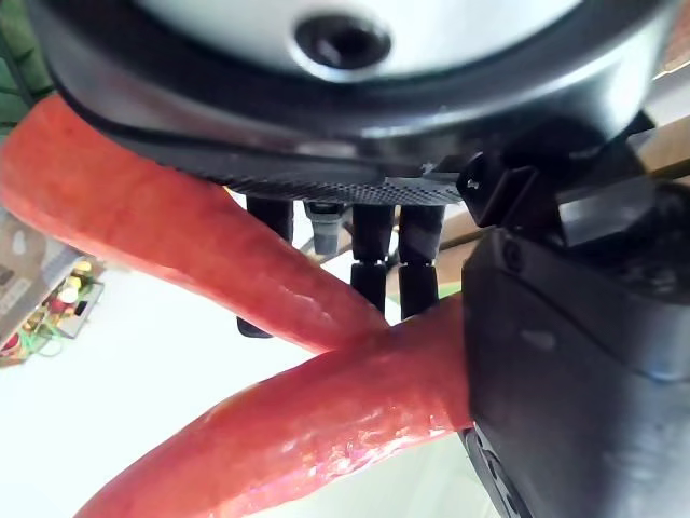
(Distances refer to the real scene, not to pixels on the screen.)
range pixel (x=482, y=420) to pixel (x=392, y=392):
2.1 centimetres
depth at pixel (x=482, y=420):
7.5 centimetres
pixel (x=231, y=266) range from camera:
8.6 centimetres
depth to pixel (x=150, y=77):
4.3 centimetres
